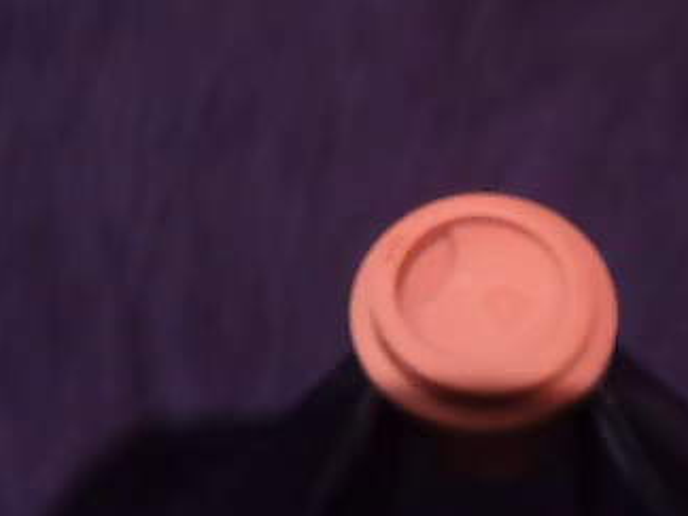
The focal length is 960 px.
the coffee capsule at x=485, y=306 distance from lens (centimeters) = 9.4
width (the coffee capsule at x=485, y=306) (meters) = 0.027
